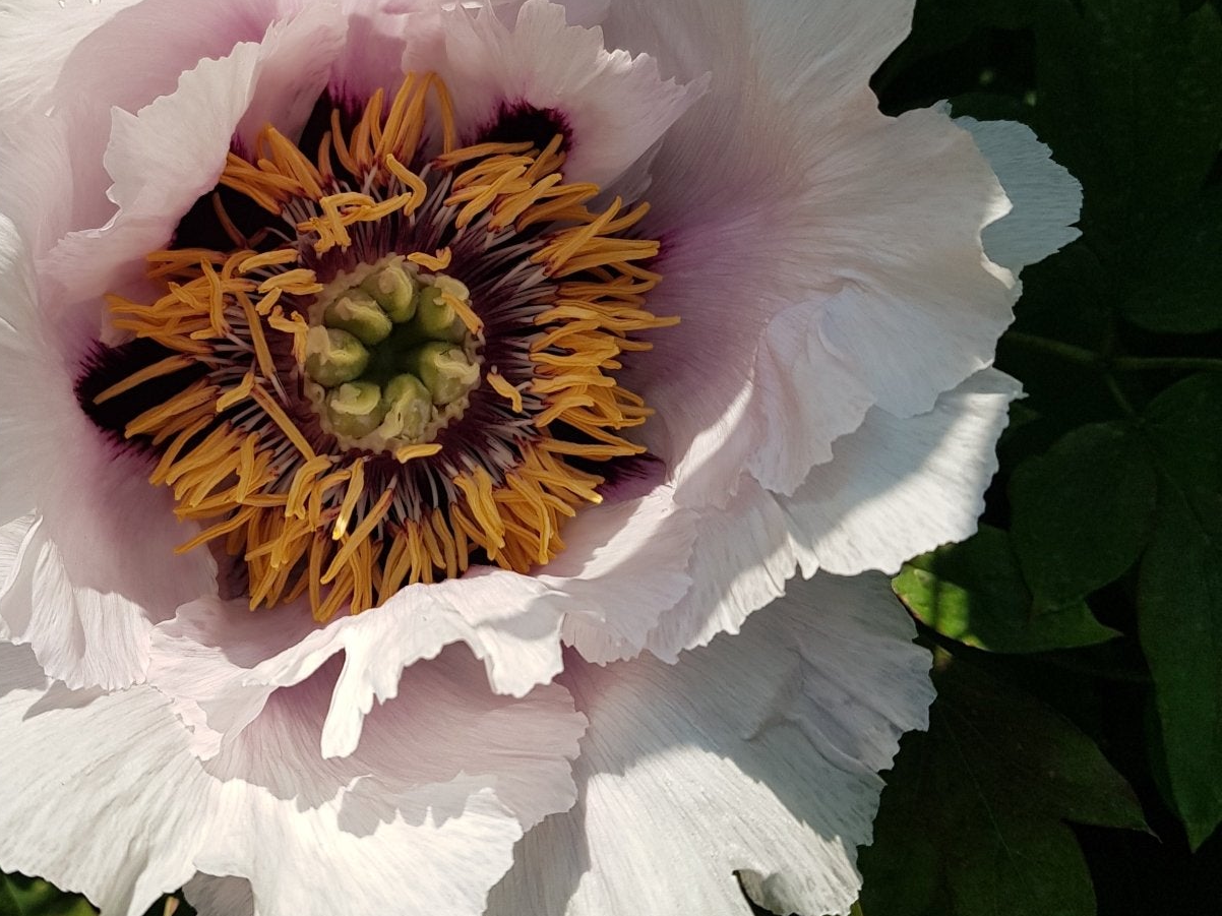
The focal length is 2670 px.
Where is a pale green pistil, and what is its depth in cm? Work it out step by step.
Pixel: (389, 356)
Endpoints: (361, 447), (417, 270)
Size in the image = √((417 - 361)² + (447 - 270)²) = 186 px
True size ≈ 2.6 cm
Depth = focal length · true size / size in the image = 2670 · 2.6 / 186 = 37.3 cm
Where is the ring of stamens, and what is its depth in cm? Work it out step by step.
Pixel: (385, 358)
Endpoints: (153, 471), (644, 212)
Size in the image = √((644 - 153)² + (471 - 212)²) = 555 px
True size ≈ 7.4 cm
Depth = focal length · true size / size in the image = 2670 · 7.4 / 555 = 35.6 cm
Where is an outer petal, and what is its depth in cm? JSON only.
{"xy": [165, 793], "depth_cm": 31.4}
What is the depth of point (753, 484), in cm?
32.1
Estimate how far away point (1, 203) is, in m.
0.313
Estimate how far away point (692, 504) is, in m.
0.323
